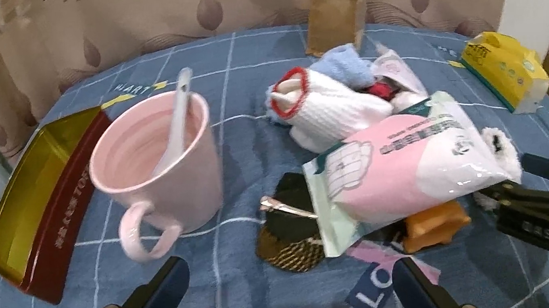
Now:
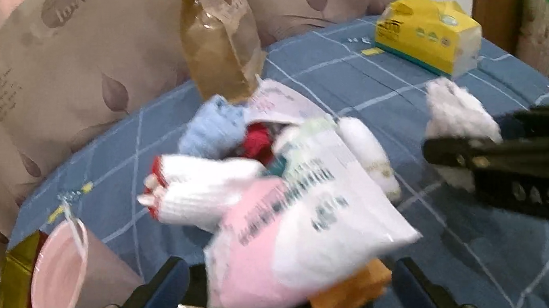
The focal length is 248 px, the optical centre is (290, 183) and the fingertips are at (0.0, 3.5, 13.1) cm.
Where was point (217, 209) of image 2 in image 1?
[343, 128]
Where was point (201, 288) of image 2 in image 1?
[303, 193]
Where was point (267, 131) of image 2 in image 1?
[389, 87]
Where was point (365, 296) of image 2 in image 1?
[450, 232]
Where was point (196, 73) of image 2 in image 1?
[314, 20]
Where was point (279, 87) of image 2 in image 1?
[400, 60]
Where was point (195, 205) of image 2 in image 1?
[332, 117]
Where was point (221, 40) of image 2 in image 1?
[349, 2]
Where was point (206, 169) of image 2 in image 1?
[349, 93]
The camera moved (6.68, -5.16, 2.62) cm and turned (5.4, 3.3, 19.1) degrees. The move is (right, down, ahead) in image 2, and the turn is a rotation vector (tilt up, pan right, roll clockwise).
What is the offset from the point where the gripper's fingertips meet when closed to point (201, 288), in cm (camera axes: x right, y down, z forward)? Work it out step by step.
Same point in image 1: (303, 193)
Lens distortion: too large to triangulate
Depth ≈ 15.7 cm
Right of the camera ≈ -6.3 cm
Down from the camera ≈ 7.4 cm
Offset = (right, down, depth) - fingertips = (-6.3, 7.4, 15.7) - (0.0, 3.5, 13.1) = (-6.3, 3.9, 2.6) cm
Would the fingertips close on that exact spot? no
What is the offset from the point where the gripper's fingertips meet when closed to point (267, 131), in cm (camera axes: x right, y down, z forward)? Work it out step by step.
Same point in image 1: (389, 87)
Lens distortion: too large to triangulate
Depth ≈ 19.2 cm
Right of the camera = (x - centre x) × depth / focal length = (267 - 290) × 19.2 / 248 = -1.8 cm
Down from the camera = (y - centre y) × depth / focal length = (131 - 183) × 19.2 / 248 = -4.0 cm
Offset = (right, down, depth) - fingertips = (-1.8, -4.0, 19.2) - (0.0, 3.5, 13.1) = (-1.8, -7.5, 6.1) cm
Would the fingertips close on that exact spot? no
